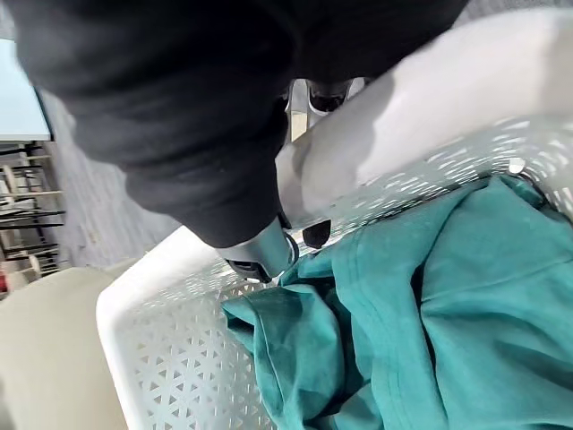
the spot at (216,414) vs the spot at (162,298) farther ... the spot at (216,414)
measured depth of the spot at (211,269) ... 14 centimeters
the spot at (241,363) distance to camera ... 24 centimeters
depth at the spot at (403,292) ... 13 centimeters
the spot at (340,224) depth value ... 13 centimeters
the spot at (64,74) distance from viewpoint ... 4 centimeters
